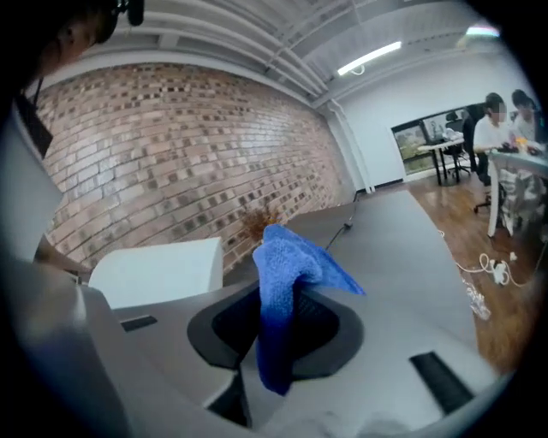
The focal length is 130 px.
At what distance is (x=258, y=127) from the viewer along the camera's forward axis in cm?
98.1

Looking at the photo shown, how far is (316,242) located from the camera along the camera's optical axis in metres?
0.535

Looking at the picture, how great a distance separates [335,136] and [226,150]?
3.368 meters

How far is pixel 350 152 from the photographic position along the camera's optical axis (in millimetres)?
2879

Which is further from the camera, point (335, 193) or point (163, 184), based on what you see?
point (335, 193)

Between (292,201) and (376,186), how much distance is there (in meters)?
3.115

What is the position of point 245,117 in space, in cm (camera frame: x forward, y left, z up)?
(90.0, 24.3, 82.3)

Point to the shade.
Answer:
(157,270)

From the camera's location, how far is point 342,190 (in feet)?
7.428

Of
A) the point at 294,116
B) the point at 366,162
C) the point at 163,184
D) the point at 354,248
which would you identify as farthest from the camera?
the point at 366,162

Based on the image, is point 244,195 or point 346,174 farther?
point 346,174

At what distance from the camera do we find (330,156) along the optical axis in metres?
2.216

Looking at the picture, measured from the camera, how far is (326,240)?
51.0 centimetres

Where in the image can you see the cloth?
[287,264]

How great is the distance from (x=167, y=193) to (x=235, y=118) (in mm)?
764

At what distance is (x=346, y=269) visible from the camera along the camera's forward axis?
318 mm

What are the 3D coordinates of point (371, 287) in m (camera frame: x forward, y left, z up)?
(0.230, -0.218, -0.159)

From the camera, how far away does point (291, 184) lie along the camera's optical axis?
114.0cm

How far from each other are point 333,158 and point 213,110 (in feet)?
7.505
